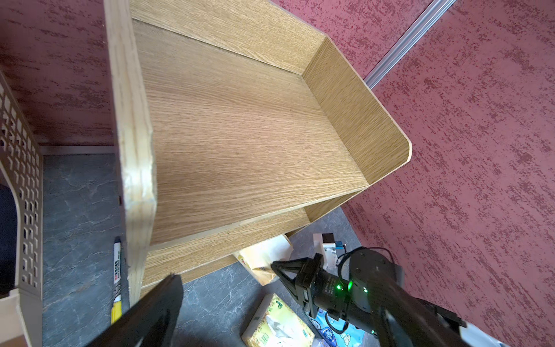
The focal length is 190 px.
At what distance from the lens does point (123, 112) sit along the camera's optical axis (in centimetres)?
7.4

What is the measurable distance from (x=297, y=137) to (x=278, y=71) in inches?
5.87

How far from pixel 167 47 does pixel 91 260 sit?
36.0cm

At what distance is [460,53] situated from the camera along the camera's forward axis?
53.0 cm

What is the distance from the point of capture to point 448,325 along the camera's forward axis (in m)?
0.266

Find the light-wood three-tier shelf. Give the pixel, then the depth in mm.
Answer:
[240,135], 218 mm

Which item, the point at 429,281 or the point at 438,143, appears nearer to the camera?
the point at 438,143

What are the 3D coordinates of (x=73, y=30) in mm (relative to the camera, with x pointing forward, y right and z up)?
(284, -296, 195)

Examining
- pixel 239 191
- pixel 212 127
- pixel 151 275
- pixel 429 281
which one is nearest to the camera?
pixel 239 191

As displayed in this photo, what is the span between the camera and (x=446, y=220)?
1.907ft

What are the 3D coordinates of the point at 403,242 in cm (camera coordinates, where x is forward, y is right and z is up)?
(67.6, 44.4, -22.8)

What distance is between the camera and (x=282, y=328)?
388mm

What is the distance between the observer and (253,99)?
0.875 ft

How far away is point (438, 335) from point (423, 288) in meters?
0.793

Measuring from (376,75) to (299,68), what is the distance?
0.444 meters

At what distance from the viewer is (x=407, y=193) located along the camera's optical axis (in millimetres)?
656

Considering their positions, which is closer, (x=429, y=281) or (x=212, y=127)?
(x=212, y=127)

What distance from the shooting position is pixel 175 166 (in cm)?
15.9
